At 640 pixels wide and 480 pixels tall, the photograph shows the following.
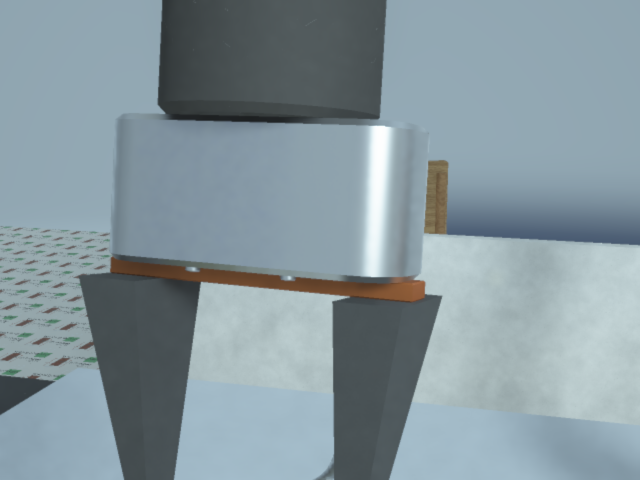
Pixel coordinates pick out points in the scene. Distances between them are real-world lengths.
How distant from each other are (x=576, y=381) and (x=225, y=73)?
118.6 centimetres

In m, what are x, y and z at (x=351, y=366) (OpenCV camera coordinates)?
(0.010, 0.038, 0.291)

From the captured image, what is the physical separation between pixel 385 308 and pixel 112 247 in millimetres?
99

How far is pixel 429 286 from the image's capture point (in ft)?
4.620

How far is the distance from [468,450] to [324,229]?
818mm

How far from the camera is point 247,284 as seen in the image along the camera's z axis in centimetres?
31.7

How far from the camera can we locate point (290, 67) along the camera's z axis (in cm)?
28.4

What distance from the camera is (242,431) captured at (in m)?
1.109

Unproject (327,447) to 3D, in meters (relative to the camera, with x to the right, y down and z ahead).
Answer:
(0.008, 0.229, 1.065)

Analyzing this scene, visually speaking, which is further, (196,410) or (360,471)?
(196,410)

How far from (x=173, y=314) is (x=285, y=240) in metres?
0.066

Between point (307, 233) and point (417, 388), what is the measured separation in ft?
3.874

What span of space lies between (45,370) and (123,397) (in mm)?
3287

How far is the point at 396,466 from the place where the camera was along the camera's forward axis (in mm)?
1017

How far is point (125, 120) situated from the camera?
31.7 cm

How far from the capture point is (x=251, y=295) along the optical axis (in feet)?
4.884

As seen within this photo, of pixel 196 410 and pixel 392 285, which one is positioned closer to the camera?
pixel 392 285

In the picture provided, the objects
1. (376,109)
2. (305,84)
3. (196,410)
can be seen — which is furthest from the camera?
(196,410)

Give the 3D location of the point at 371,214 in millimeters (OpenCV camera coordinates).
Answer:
(15, -8, 287)

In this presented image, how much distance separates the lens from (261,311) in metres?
1.489

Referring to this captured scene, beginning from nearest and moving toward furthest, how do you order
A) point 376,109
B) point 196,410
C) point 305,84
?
1. point 305,84
2. point 376,109
3. point 196,410

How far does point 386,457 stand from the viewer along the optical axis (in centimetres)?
30.9
